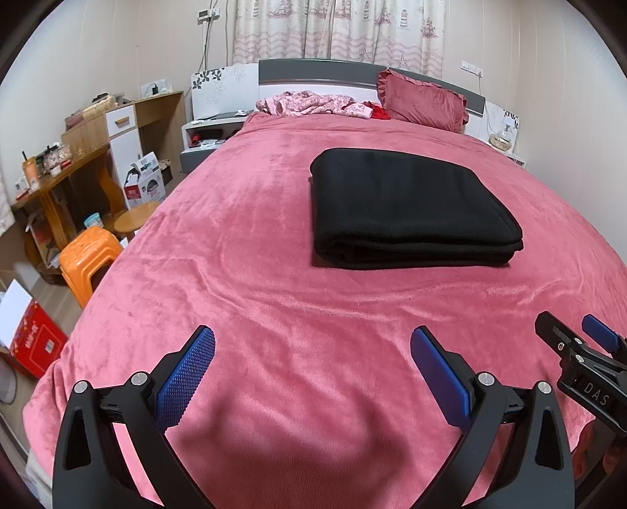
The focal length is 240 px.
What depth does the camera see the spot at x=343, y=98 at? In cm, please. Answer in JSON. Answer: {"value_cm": 139.1}
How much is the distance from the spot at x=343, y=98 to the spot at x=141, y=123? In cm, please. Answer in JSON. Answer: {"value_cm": 148.1}
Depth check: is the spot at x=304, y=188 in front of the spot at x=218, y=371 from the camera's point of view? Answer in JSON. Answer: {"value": false}
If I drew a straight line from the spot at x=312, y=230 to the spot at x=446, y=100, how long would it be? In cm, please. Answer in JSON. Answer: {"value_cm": 182.3}
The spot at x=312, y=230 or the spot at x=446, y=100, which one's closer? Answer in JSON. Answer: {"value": "spot at x=312, y=230"}
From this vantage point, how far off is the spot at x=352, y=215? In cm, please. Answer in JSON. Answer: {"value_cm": 24.3}
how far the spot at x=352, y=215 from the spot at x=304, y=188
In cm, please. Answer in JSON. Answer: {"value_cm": 18.7}
